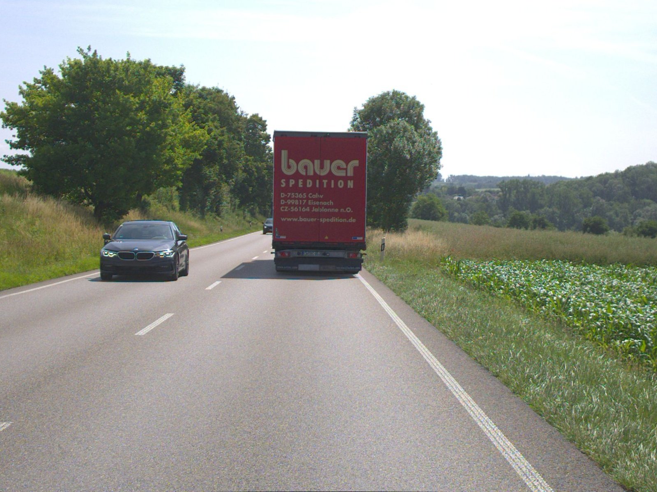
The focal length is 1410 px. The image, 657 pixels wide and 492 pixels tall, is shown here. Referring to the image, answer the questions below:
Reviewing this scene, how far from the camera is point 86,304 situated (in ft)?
79.4

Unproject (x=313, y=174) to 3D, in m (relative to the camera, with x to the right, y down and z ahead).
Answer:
(-0.39, -1.88, 37.44)

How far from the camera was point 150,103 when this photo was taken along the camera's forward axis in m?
63.9

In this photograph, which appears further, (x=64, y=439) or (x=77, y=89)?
(x=77, y=89)

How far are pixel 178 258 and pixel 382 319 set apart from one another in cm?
1433

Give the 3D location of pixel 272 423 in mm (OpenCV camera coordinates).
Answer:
(-420, 1319, 10514)

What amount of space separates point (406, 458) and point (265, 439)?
47.6 inches

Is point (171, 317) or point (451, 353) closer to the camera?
point (451, 353)

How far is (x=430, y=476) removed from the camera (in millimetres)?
8426

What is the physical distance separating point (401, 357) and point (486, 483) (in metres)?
7.59

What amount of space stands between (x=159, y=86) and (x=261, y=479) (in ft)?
192

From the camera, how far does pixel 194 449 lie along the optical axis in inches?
364

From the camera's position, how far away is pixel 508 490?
7920 mm

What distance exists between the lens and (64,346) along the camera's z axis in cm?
1649

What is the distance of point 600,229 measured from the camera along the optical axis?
6360 cm

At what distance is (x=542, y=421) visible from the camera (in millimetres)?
10803

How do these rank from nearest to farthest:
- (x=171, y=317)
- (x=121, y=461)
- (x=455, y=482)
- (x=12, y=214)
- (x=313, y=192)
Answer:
(x=455, y=482) < (x=121, y=461) < (x=171, y=317) < (x=313, y=192) < (x=12, y=214)

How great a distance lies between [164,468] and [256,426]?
1765 mm

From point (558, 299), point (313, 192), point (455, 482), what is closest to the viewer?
point (455, 482)

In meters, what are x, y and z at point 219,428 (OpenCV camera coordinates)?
(-0.79, 1.32, 10.23)

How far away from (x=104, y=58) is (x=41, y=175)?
6.25 metres

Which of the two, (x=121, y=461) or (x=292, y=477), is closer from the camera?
(x=292, y=477)

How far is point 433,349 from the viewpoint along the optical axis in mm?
16536
